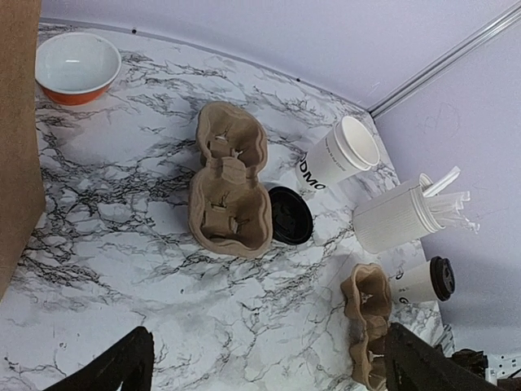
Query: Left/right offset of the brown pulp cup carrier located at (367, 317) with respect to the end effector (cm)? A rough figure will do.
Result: right by 16
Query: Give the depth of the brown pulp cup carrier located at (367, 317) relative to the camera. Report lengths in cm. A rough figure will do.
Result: 39
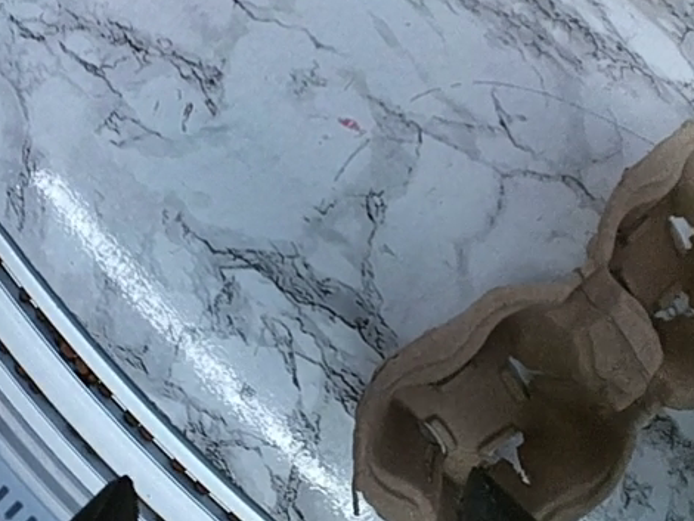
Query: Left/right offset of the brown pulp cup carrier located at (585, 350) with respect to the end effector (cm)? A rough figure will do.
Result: right by 10
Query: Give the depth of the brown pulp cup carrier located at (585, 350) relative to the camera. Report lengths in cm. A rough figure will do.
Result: 16
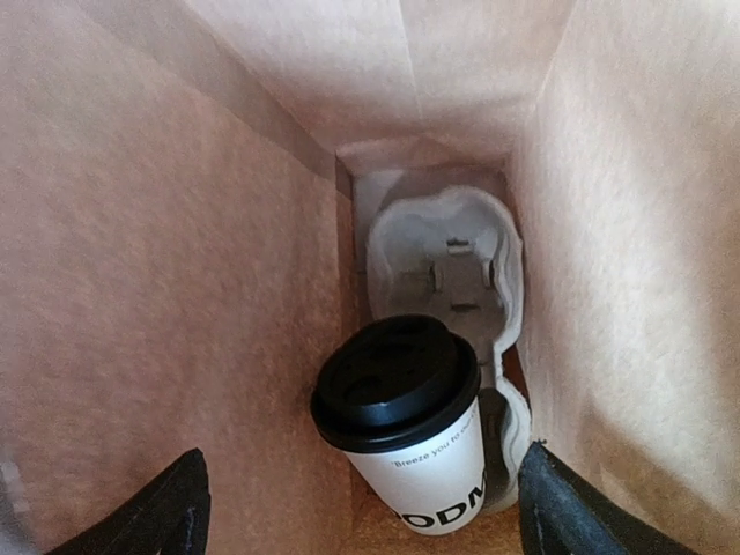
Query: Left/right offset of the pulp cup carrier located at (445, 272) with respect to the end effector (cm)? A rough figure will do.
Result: right by 6
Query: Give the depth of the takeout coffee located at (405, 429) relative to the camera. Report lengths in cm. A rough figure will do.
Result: 16
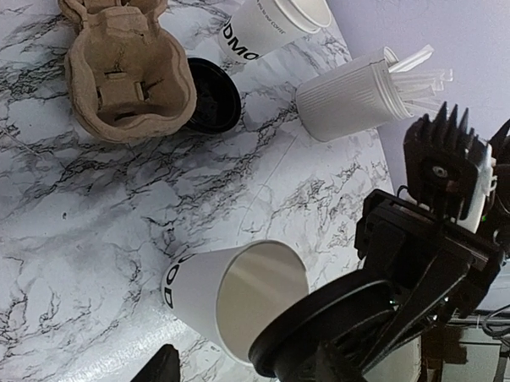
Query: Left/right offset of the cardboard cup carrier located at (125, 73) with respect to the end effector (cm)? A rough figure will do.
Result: left by 11
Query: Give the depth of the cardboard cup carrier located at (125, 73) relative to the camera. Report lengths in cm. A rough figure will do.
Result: 23
